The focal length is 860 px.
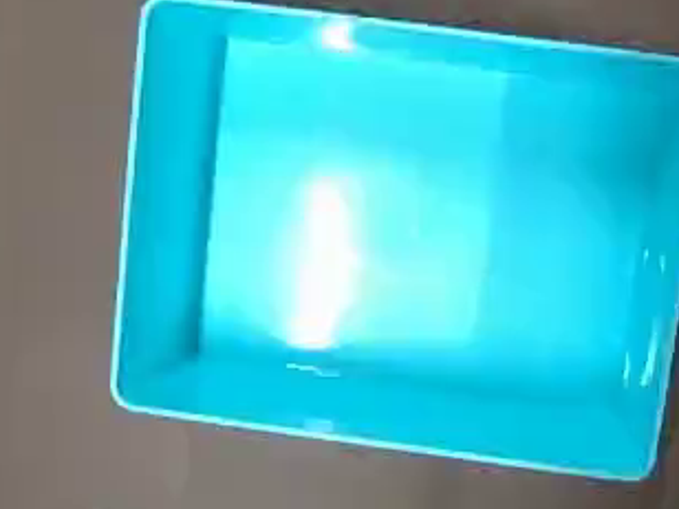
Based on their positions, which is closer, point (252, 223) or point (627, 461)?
point (627, 461)

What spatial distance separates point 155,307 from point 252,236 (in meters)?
0.09

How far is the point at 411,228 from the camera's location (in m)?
0.57

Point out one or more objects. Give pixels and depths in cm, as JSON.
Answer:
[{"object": "blue box", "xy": [413, 234], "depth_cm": 57.5}]

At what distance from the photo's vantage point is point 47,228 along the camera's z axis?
2.037ft

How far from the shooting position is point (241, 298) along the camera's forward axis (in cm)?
60.4

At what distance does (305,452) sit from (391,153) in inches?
8.59

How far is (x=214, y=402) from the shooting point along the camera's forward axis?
20.86 inches

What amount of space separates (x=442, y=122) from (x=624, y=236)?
0.14 metres

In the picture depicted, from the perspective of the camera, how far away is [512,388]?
0.58m

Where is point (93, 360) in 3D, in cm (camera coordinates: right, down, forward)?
(-17.1, 7.5, 62.7)

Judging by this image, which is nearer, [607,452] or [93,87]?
[607,452]

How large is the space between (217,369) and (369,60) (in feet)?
0.76

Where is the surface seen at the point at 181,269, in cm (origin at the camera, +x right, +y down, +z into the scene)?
(-10.2, 1.0, 58.0)

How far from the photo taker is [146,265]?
1.748 feet

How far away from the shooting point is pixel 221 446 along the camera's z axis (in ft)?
2.03

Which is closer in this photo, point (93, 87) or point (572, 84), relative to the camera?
point (572, 84)

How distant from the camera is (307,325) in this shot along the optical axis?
598 millimetres
